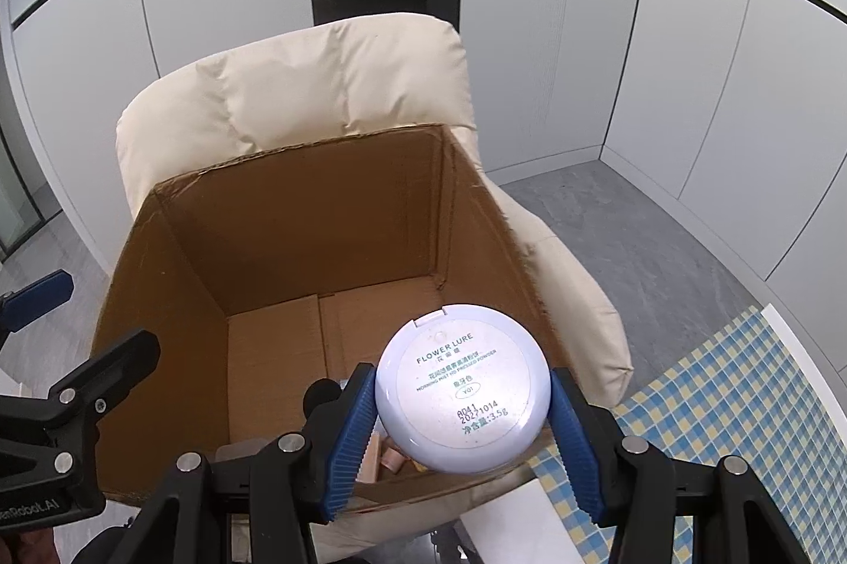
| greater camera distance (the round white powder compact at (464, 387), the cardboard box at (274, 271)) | the cardboard box |
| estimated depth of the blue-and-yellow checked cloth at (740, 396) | 0.323 metres |
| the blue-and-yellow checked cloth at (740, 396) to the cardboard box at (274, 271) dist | 0.573 metres |
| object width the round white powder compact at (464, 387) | 0.054 metres |
